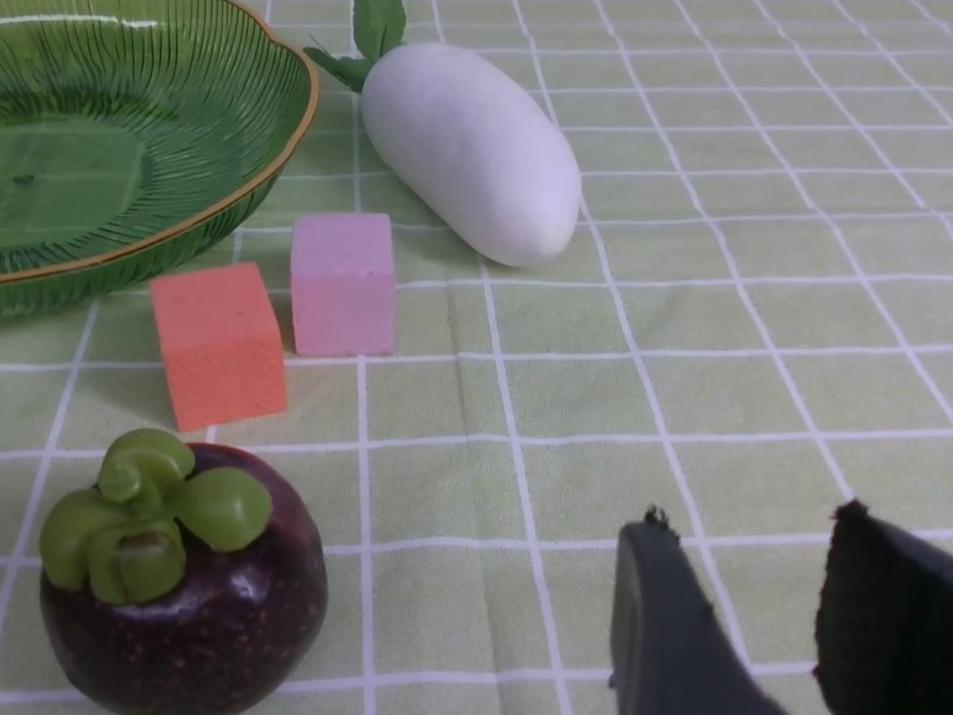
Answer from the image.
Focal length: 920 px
Which sits closer to the camera, the matte pink-red cube near (344, 262) or the mangosteen, in this frame?
Options: the mangosteen | the matte pink-red cube
the mangosteen
teleop here, will the matte pink-red cube near (344, 262) fit between the pads at 2 centimeters open?
Options: Yes | No
No
distance from the mangosteen near (182, 549) to the matte pink-red cube near (344, 262)?
Options: 12.9 centimeters | 9.1 centimeters | 18.2 centimeters
12.9 centimeters
What is the longest measurement of the matte pink-red cube near (344, 262)?
Options: 9.6 centimeters | 4.7 centimeters | 2.4 centimeters
4.7 centimeters
